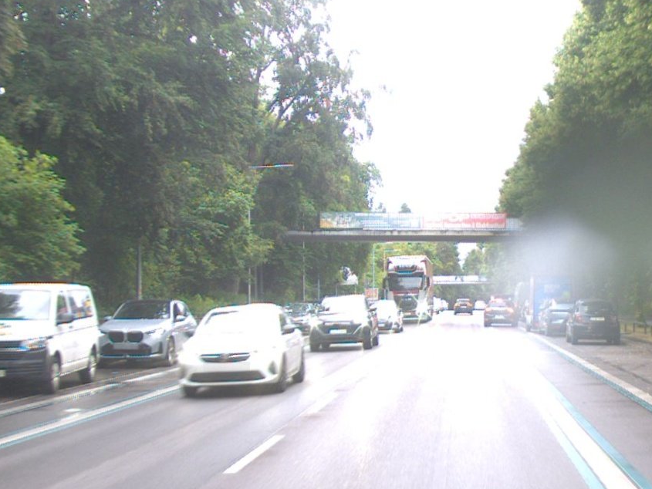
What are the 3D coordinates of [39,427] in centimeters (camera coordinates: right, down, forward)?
(-380, 235, 1733)

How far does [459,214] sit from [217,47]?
36.0 m

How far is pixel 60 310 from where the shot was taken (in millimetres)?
24312

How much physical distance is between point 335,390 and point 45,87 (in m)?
21.0

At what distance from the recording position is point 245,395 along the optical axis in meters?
21.6

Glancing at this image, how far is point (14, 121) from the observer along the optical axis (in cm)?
3696

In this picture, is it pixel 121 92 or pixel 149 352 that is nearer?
pixel 149 352

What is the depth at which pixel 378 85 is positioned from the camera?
240 feet

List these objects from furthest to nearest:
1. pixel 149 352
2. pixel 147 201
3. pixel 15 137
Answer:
pixel 147 201
pixel 15 137
pixel 149 352

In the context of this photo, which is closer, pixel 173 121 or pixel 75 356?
pixel 75 356

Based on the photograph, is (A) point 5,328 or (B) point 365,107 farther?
(B) point 365,107

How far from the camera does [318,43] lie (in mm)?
67367

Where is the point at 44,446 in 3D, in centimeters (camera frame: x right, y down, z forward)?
(-313, 216, 1447)

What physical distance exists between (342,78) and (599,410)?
56.0 metres

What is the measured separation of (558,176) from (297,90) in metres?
21.1

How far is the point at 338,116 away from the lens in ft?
232

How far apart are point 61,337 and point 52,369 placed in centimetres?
86

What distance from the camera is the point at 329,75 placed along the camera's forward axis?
69760 mm

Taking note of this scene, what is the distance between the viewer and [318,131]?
237 ft

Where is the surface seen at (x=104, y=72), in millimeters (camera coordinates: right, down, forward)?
(-6374, -4749, 37854)

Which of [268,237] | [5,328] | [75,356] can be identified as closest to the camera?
[5,328]

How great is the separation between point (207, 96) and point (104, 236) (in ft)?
17.7

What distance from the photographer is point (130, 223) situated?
4110cm
